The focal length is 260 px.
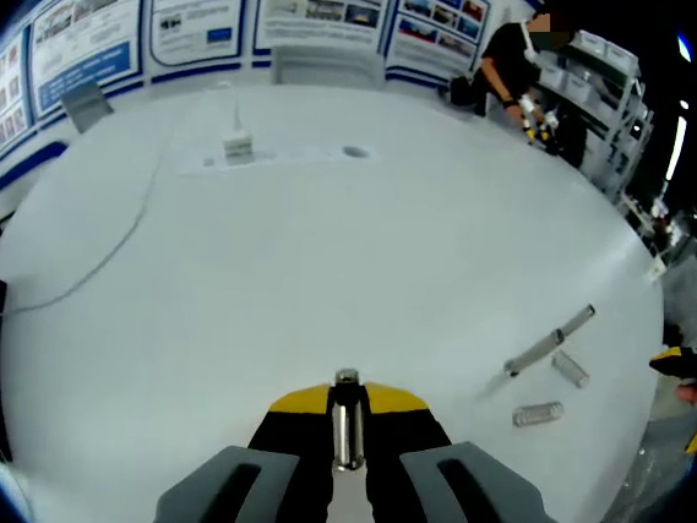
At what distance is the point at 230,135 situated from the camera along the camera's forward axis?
271 mm

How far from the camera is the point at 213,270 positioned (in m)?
0.187

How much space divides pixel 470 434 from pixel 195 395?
18.0 centimetres

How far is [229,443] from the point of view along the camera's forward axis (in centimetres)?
10.9

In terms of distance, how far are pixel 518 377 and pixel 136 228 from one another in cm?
38.1

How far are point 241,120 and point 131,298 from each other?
0.398 m

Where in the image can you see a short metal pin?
[341,429]

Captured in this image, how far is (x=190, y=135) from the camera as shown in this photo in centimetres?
35.2

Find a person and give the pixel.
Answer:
[513, 58]

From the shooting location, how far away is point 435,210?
11.78 inches

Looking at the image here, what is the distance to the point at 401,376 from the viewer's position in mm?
158

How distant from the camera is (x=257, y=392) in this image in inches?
5.31

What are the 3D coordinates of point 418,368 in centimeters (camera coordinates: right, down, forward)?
(4.8, 7.3, 16.4)

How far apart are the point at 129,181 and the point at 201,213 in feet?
0.533

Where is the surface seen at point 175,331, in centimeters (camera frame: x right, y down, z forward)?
(-12.0, 4.8, 14.7)

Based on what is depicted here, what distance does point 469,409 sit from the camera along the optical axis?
0.145 m

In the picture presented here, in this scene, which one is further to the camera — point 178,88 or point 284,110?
point 178,88

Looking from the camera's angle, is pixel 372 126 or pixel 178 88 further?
pixel 178 88

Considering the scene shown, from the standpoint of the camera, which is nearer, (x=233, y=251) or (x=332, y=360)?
(x=332, y=360)
